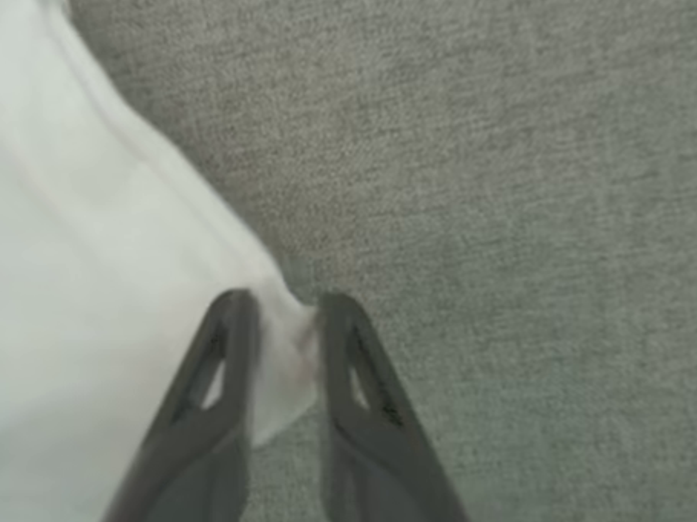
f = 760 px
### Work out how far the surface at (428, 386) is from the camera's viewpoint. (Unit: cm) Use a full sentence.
The camera sees the surface at (428, 386) at a depth of 13.2 cm.

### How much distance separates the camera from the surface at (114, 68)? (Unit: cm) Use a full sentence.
From where the picture was taken, the surface at (114, 68) is about 12.6 cm away.

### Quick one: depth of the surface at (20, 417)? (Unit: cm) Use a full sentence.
From the viewpoint of this photo, the surface at (20, 417) is 12.2 cm away.

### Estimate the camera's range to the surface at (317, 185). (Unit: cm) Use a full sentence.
As far as I can tell, the surface at (317, 185) is 12.7 cm from the camera.

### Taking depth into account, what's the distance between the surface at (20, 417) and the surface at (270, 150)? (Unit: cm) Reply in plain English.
Straight-line distance, the surface at (20, 417) to the surface at (270, 150): 6.2 cm.

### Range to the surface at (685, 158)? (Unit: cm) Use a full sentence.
Measured from the camera, the surface at (685, 158) is 12.2 cm away.

